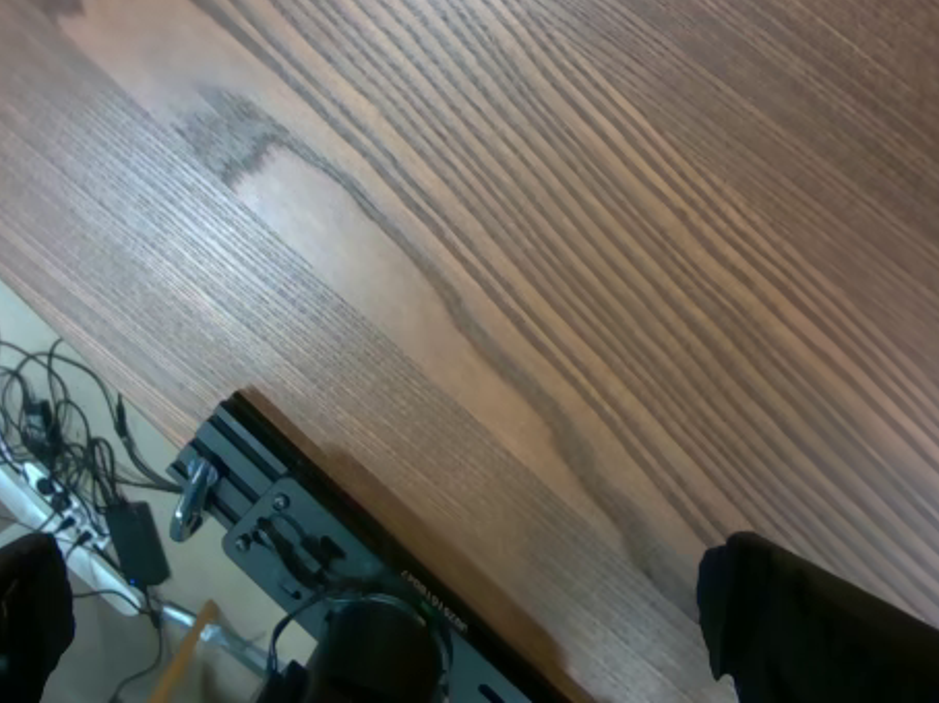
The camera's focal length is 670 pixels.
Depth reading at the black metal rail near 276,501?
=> 0.352 m
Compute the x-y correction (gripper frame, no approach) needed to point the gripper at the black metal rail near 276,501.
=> left 0.062 m; down 0.162 m
